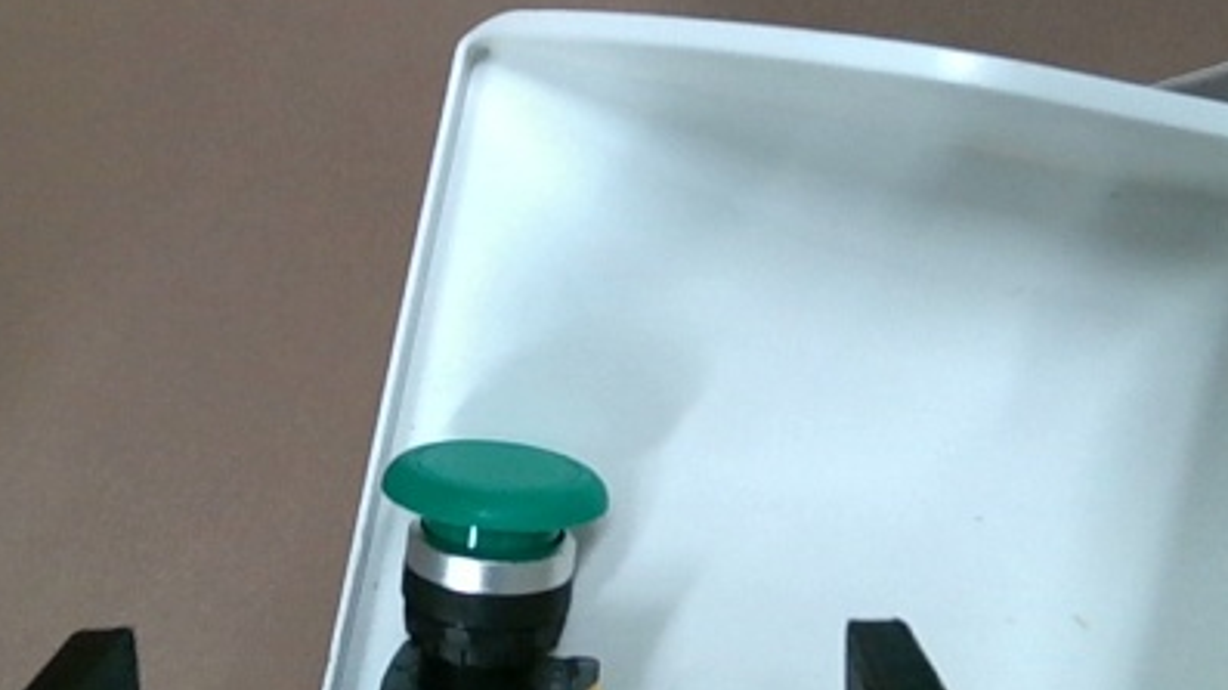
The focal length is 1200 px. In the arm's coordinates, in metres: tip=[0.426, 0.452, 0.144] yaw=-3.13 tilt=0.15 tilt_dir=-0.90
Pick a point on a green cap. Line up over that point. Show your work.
Green cap: at (493, 499)
Spot straight below the gripper: (520, 586)
Offset right in the image ≈ -0.004 m
Offset up in the image ≈ 0.013 m
Image right, in the arm's axes = (cos(yaw), sin(yaw)) = (cos(-3.13), sin(-3.13)) = (-1.000, -0.012)
Image up, in the arm's axes = (-sin(yaw), cos(yaw)) = (0.012, -1.000)
Move = offset right × image right + offset up × image up = -0.004 × (-1.000, -0.012) + 0.013 × (0.012, -1.000) = (0.004, -0.013) m
New position = tip + move = (0.426, 0.452) + (0.004, -0.013) = (0.430, 0.439) m
Distance to move = √(0.004² + (-0.013)²) = 0.014 m
Lined up already (within 0.02 m)? 0.014 < 0.02, so yes
